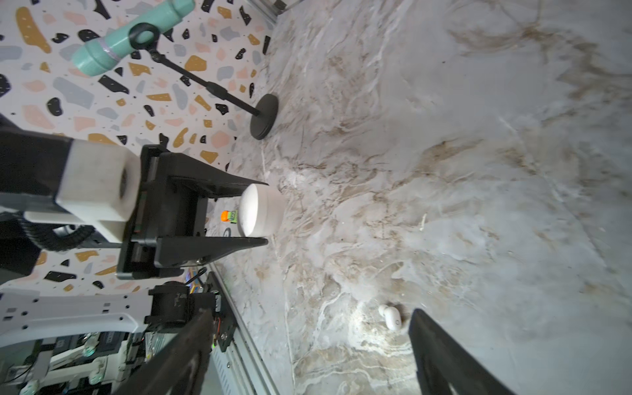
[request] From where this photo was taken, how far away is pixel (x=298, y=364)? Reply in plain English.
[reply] The range from the camera to pixel (x=298, y=364) is 12.8 inches.
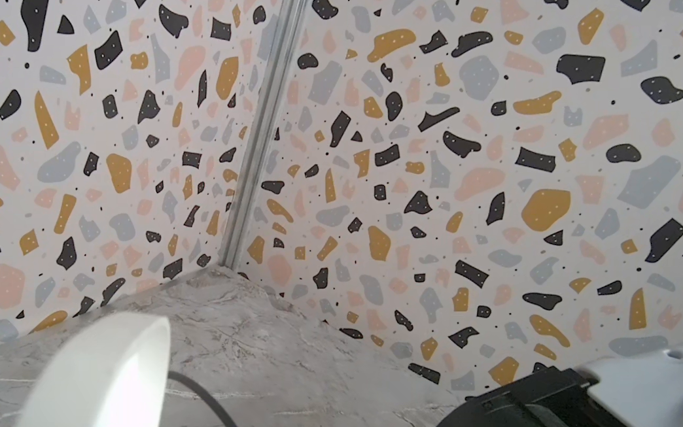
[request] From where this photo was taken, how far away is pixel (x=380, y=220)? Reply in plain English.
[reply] The range from the camera to pixel (x=380, y=220) is 33.4 inches.
